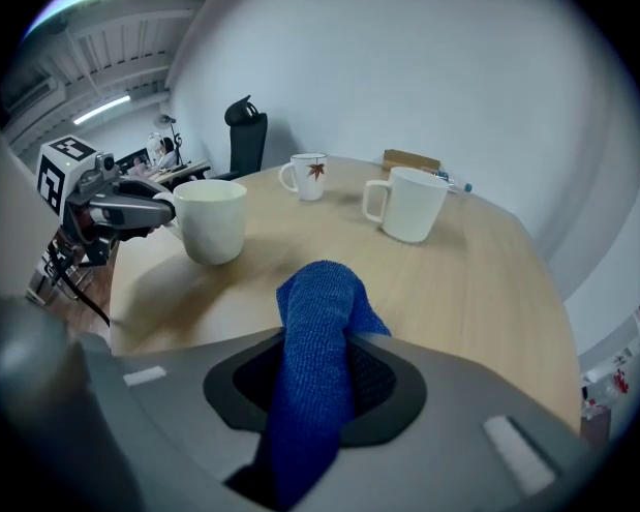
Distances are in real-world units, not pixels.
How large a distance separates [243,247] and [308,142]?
3.009 feet

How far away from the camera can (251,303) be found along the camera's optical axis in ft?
0.499

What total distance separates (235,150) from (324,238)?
115.0 centimetres

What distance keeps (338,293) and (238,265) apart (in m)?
0.152

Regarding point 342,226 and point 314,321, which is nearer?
point 314,321

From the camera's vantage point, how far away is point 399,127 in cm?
52.2

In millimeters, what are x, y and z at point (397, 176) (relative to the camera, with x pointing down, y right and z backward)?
(-104, 102, -180)

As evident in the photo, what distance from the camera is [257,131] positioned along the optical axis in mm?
711

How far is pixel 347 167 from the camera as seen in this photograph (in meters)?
0.590

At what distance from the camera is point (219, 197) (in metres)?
0.186

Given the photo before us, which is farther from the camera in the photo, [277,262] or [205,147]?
[205,147]

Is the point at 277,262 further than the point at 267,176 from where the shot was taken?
No

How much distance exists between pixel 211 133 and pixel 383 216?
2364 mm

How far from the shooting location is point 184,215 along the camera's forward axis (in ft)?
0.444

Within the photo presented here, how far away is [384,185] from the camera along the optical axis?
19.7 cm

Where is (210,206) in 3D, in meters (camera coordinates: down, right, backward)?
(-0.050, -0.111, -0.136)

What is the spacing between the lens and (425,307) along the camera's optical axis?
145 mm

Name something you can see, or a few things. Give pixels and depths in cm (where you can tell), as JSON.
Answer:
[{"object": "cream mug", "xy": [210, 220], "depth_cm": 14.4}, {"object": "leaf-marked mug", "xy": [309, 175], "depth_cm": 28.7}, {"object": "blue cloth", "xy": [320, 349]}]
